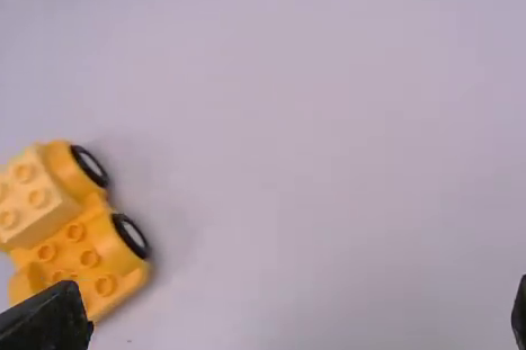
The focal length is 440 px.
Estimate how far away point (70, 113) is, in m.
0.267
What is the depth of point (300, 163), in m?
0.243
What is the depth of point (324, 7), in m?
0.281
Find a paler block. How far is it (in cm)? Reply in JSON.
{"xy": [28, 196], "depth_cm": 20.4}
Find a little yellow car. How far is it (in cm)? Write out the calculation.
Position in the image: (94, 261)
Endpoints: (10, 158), (105, 316)
Apparent size = sqrt((105 - 10)^2 + (316 - 158)^2) = 184 px
Real size: about 9.0 cm
Depth = focal length * real size / apparent size = 440 * 9.0 / 184 = 21.5 cm
